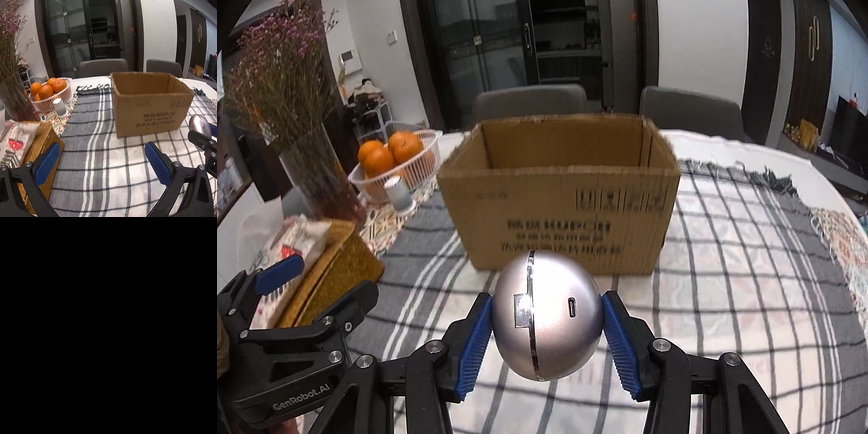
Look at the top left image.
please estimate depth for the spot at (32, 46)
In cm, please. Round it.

109 centimetres.

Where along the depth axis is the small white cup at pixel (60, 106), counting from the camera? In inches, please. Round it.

14 inches.

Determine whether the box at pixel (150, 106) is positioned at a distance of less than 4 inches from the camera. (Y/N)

N.

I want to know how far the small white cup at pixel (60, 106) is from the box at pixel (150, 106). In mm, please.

317 millimetres.

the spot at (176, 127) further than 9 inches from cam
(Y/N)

Y.

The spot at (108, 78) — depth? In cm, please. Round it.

67 centimetres.

